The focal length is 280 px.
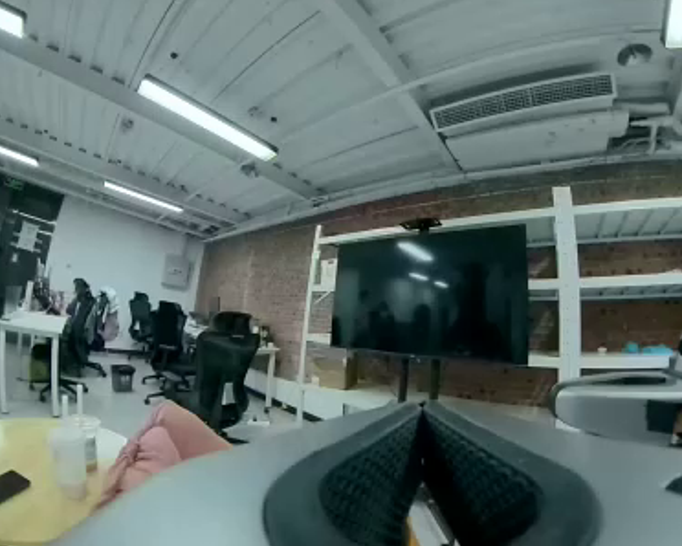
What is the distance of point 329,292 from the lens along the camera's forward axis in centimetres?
229.9

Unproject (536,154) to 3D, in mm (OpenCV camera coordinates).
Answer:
(1530, -995, 1755)

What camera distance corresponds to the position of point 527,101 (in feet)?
4.465

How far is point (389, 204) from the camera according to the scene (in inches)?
115.69

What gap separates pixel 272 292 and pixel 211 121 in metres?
2.419

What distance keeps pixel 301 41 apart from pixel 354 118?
0.816m

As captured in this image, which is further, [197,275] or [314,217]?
[197,275]

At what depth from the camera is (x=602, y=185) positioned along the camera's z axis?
150.2cm

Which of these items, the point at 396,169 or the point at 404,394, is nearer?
the point at 404,394

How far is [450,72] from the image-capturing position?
132.2 centimetres

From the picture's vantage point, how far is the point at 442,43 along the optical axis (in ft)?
4.376

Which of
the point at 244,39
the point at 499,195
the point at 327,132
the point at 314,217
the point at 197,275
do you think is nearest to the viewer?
the point at 244,39

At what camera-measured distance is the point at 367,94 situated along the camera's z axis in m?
1.931

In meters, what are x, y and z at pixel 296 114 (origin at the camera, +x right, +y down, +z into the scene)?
(-0.449, -1.387, 2.311)

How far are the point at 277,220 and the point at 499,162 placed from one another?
308.0 centimetres

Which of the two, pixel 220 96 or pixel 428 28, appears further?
pixel 220 96

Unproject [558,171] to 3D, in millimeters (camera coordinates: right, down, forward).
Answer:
(1787, -899, 1774)

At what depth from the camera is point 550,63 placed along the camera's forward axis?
1.160 meters

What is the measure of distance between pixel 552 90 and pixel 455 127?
0.724 metres

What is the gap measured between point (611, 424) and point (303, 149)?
10.258ft

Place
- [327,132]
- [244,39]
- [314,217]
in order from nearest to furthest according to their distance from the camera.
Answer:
[244,39] → [327,132] → [314,217]

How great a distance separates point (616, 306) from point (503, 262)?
114.1 centimetres

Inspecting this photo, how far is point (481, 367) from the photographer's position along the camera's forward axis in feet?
6.270
